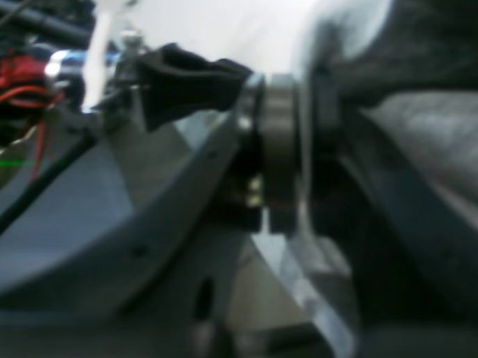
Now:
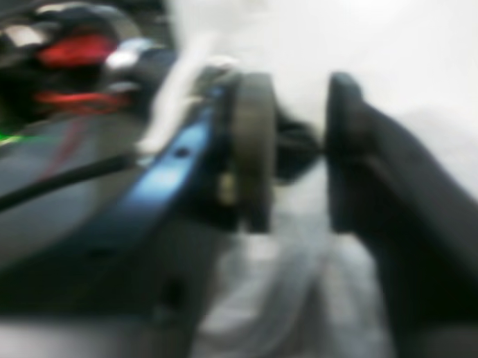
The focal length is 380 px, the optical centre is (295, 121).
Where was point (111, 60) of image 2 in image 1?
[48, 69]
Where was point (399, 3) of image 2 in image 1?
out of view
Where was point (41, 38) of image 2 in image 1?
out of view
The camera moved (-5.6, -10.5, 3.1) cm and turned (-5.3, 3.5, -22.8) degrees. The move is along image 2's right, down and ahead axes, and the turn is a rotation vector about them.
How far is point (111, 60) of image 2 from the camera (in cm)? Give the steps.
Same point in image 1: (48, 69)
Lens distortion: small
Corrected for the turn = (48, 69) rotated by (5.3, -3.5, 22.8) degrees = (56, -73)
Shift in y = -73 - 60 = -133 px
Pixels from centre = -73 - 121 = -194 px
Depth = (focal length × move down - pixels from centre × move ahead) / shift = (380 × (-10.5) - (-194) × 3.1) / (-133) = (-3990 - (-601.4)) / (-133) = -3388.6 / (-133) = 25.5 cm
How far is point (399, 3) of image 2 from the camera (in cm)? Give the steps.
Same point in image 1: out of view, so can't triangulate
Estimated depth ≈ 31.8 cm
